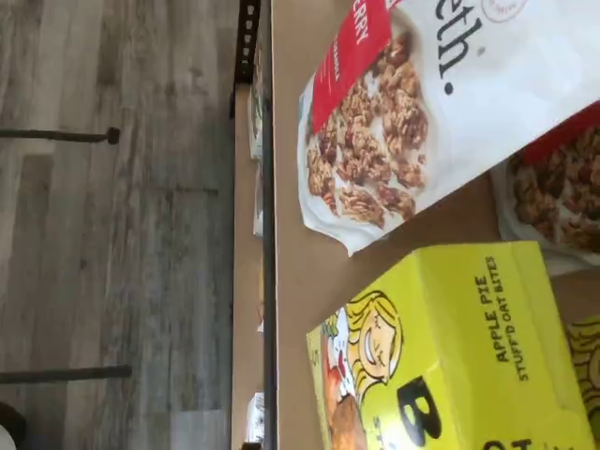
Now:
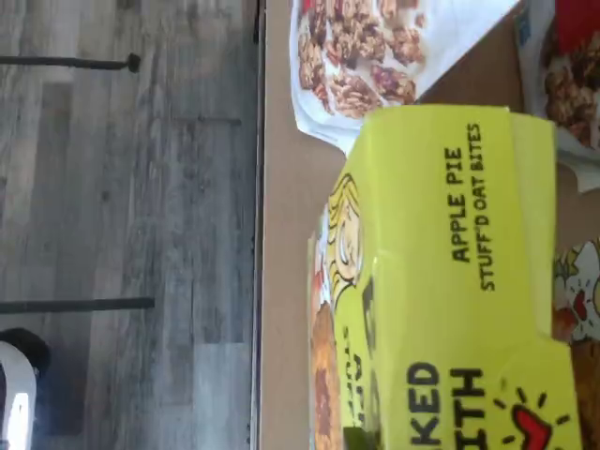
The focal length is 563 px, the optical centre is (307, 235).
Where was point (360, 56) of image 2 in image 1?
[368, 177]
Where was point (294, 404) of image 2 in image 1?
out of view
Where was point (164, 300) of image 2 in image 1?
[141, 368]
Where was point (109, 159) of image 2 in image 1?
[87, 228]
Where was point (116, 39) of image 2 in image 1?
[96, 114]
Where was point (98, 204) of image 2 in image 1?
[76, 273]
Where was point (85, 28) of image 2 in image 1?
[66, 102]
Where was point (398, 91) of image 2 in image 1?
[399, 205]
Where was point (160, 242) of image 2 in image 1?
[138, 309]
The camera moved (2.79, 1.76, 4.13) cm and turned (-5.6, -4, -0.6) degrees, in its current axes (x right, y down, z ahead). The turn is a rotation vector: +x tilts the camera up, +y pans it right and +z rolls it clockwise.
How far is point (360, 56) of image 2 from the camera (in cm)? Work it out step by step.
In image 1: (368, 177)
Lens distortion: small
With the camera's turn undone = (368, 177) rotated by (5.6, 4, 0.6) degrees = (410, 121)
Disparity in y = 121 − 56 = 65 px
Pixels from centre = 121 − 235 = -114 px
Depth = (focal length × move down − pixels from centre × move ahead) ÷ disparity = (563 × 1.76 − (-114) × 4.13) ÷ 65 = (990.88 − (-470.82)) ÷ 65 = 1461.7 ÷ 65 = 22.5 cm
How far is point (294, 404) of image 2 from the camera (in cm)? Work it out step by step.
In image 1: out of view, so can't triangulate
Depth ≈ 26.9 cm
